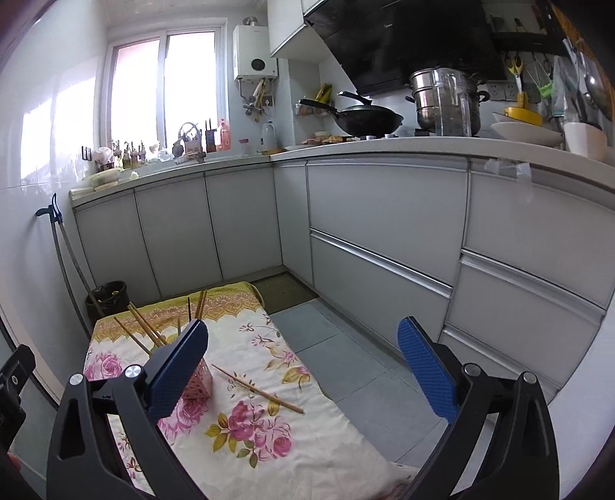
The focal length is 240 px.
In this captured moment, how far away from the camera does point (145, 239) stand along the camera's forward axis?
42.39 inches

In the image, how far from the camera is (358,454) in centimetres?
26.8

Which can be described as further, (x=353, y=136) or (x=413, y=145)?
(x=353, y=136)

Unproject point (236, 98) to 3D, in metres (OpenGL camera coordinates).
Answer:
(-0.530, 1.234, -1.527)

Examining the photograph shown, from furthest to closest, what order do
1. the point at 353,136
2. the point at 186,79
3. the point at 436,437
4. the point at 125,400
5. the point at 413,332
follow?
the point at 186,79 > the point at 353,136 > the point at 436,437 > the point at 413,332 > the point at 125,400

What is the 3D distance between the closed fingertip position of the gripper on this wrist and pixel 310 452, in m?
0.322

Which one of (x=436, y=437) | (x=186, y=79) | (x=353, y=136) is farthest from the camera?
(x=186, y=79)

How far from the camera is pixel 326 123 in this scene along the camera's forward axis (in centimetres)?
159.2

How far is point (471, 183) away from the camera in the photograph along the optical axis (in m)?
0.416

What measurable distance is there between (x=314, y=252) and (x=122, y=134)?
1772mm

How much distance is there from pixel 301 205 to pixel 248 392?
2.952 feet

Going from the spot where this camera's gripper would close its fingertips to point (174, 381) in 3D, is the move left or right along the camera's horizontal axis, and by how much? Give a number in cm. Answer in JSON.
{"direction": "left", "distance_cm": 5.0}

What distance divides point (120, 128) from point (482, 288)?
2326 mm

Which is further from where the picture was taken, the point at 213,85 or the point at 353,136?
the point at 213,85

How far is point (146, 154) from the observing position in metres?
1.399

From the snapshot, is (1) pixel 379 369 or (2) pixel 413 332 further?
(1) pixel 379 369

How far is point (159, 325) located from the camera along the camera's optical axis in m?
0.610

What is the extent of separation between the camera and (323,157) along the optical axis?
88.2cm

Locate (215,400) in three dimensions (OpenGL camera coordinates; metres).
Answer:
(-0.178, -0.297, -0.391)

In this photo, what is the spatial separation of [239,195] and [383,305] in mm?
956

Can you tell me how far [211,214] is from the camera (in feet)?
4.048

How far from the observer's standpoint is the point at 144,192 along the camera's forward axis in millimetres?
1006

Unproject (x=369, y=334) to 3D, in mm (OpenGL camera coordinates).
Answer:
(294, -356, -986)

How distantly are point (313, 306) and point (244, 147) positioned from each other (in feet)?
4.231

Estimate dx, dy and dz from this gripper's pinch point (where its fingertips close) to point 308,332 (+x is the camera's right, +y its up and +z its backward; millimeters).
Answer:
(25, -320, -919)

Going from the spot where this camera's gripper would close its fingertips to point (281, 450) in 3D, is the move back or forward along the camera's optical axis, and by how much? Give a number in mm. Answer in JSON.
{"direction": "forward", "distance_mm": 161}

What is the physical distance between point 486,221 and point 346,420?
0.496 meters
